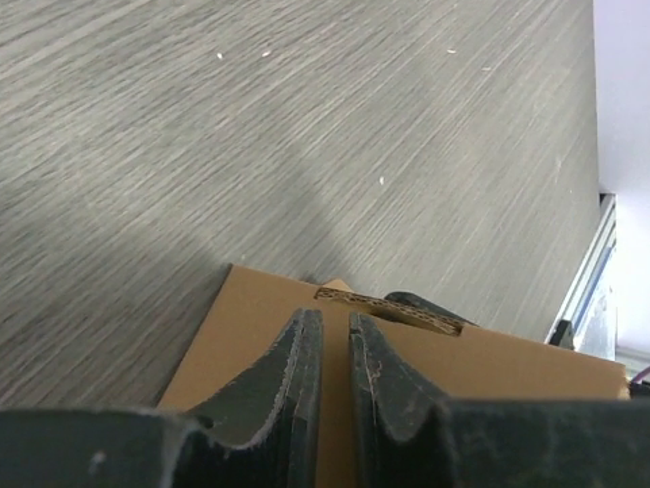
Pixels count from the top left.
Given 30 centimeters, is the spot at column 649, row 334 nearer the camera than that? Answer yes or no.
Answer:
No
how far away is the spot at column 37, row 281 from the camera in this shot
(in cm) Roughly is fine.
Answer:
~14 centimeters
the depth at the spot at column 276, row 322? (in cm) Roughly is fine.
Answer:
~18 centimeters
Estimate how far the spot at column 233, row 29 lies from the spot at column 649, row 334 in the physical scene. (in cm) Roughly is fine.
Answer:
~78 centimeters
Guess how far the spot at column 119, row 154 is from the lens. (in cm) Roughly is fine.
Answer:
~16 centimeters
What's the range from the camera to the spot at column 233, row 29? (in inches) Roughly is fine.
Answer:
~7 inches
